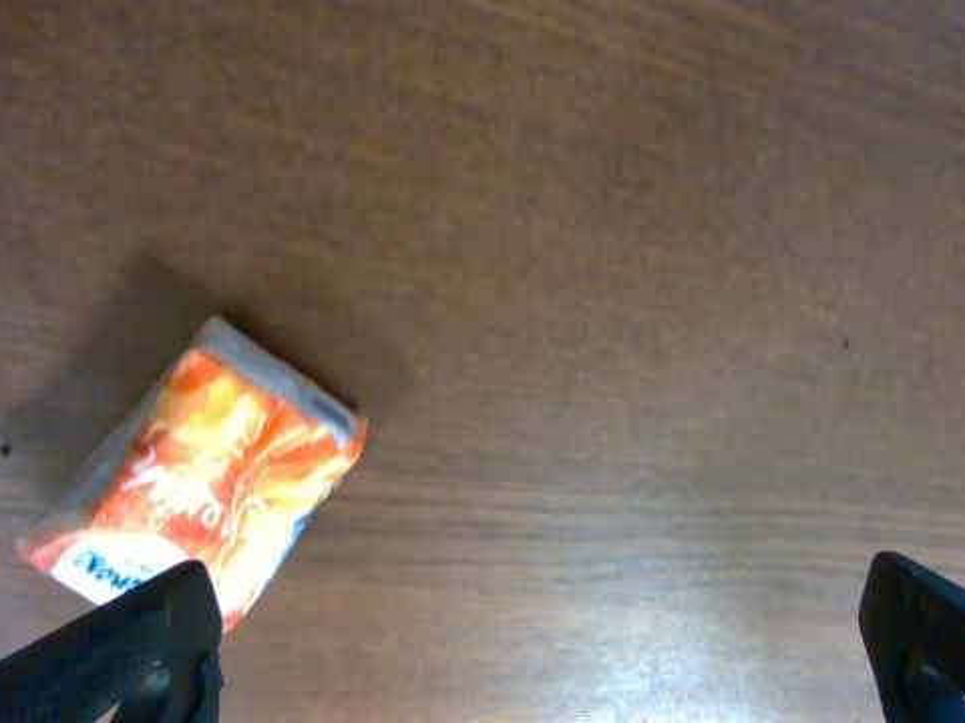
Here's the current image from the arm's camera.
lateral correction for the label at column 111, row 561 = 10.9 cm to the left
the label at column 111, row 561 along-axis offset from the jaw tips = 5.4 cm
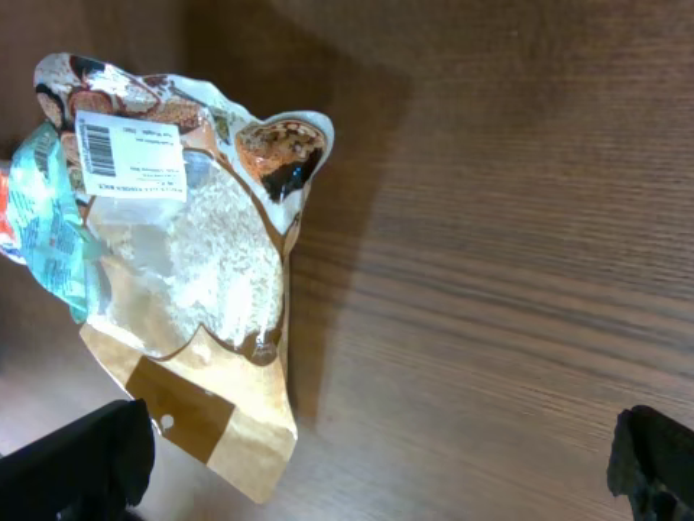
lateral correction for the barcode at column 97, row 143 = 12.9 cm to the left
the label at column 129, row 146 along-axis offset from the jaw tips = 14.3 cm
